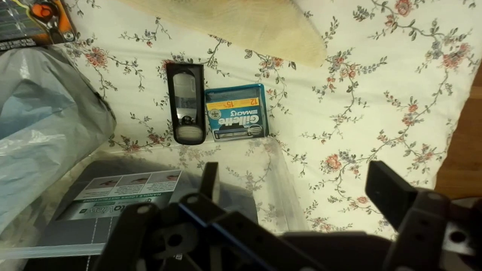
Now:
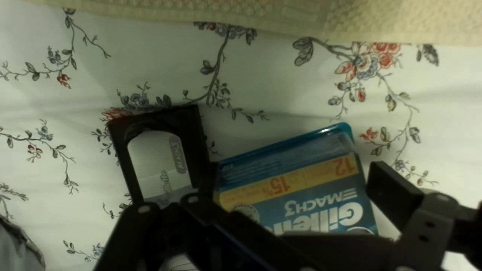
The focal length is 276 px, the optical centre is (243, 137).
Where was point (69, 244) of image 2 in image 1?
[132, 114]
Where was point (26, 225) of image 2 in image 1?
[112, 102]
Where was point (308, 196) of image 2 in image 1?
[240, 110]
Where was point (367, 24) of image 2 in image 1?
[271, 50]
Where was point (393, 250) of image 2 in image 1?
on the gripper
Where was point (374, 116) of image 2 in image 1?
[271, 84]
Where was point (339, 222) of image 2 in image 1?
[250, 121]
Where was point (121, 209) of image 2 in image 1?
[161, 102]
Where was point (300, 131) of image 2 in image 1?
[242, 84]
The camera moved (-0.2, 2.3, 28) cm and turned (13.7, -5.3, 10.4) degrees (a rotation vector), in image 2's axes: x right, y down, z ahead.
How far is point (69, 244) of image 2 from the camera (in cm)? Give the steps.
Same point in image 1: (132, 114)
Lens distortion: small
Corrected for the turn = (132, 114) rotated by (-13.7, 5.3, -10.4) degrees = (163, 198)
Disparity in x = 163 - 69 = 94 px
Pixels from centre = 163 - 243 = -80 px
Depth = (focal length * move right - pixels from centre * move ahead) / disparity = (276 * (-0.2) - (-80) * 28) / 94 = (-55.2 - (-2240)) / 94 = 2184.8 / 94 = 23.2 cm
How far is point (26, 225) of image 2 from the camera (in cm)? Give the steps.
Same point in image 1: (112, 102)
Lens distortion: small
Corrected for the turn = (112, 102) rotated by (-13.7, 5.3, -10.4) degrees = (143, 189)
Disparity in x = 143 - 26 = 117 px
Pixels from centre = 143 - 243 = -100 px
Depth = (focal length * move right - pixels from centre * move ahead) / disparity = (276 * (-0.2) - (-100) * 28) / 117 = (-55.2 - (-2800)) / 117 = 2744.8 / 117 = 23.5 cm
